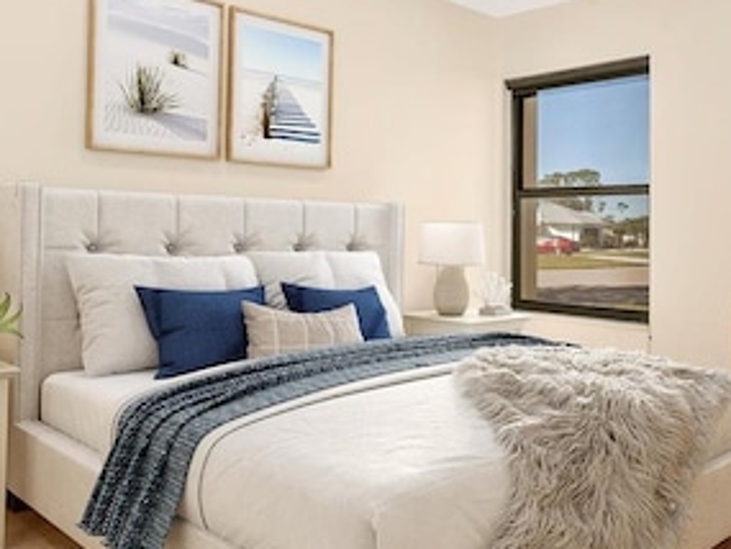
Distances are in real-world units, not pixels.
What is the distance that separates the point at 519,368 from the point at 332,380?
58 centimetres

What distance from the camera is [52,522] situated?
2.93 metres

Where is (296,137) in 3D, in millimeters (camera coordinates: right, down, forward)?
(-336, -722, 4130)

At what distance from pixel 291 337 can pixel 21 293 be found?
100 cm

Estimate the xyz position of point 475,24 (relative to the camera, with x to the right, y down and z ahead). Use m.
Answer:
(0.73, -1.66, 4.97)

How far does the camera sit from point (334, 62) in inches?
168

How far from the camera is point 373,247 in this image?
4226 mm

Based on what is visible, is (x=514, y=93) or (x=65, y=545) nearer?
(x=65, y=545)

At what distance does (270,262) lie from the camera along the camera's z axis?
11.8 ft

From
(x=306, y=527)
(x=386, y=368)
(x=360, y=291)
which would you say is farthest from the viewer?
(x=360, y=291)

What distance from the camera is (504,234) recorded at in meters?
5.14

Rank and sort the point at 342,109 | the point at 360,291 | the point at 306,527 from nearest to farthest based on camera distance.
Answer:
the point at 306,527, the point at 360,291, the point at 342,109

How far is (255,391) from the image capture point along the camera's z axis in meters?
2.37

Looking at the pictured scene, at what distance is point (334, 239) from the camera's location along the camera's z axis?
13.4ft

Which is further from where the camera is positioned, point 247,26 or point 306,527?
point 247,26

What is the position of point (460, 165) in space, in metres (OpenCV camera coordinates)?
(0.62, -0.71, 4.92)

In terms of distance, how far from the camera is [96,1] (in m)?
3.50

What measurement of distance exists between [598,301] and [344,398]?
2.86 metres

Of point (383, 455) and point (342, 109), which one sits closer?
point (383, 455)

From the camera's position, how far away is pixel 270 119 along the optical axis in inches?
159

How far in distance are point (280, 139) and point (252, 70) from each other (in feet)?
1.20

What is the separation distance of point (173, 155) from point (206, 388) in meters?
1.67

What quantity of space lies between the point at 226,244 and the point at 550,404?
2.04 meters
